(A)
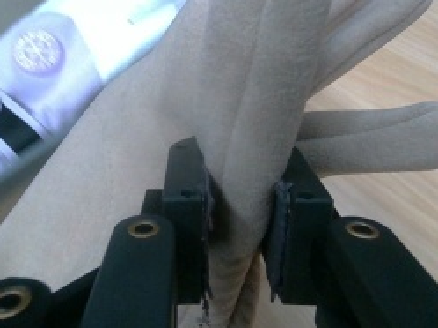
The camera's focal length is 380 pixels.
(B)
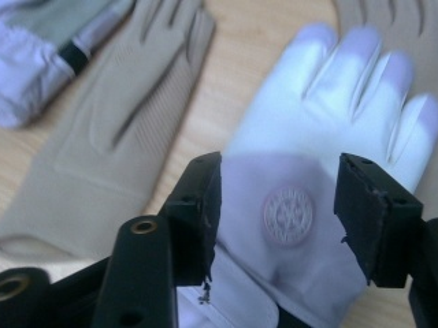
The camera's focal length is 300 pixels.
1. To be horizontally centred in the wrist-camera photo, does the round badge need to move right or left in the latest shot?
left
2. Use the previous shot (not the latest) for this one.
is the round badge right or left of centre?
left
